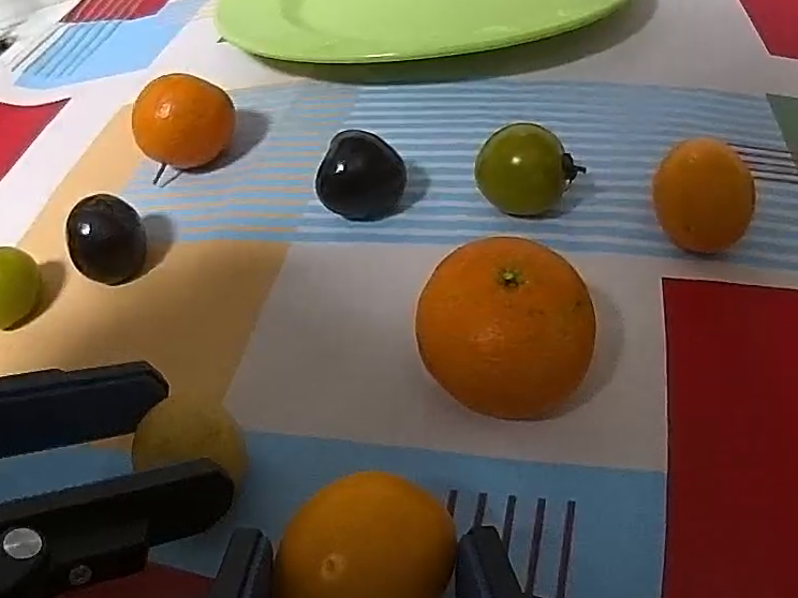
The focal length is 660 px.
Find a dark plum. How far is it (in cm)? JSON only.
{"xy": [359, 175], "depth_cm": 19.1}
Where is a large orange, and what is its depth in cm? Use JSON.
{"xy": [504, 326], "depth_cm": 13.3}
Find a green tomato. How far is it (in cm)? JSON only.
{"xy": [522, 169], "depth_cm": 17.7}
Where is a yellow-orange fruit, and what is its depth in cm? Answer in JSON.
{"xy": [363, 558], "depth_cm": 11.0}
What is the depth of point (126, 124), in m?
0.282
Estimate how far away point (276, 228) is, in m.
0.211
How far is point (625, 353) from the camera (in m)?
0.158
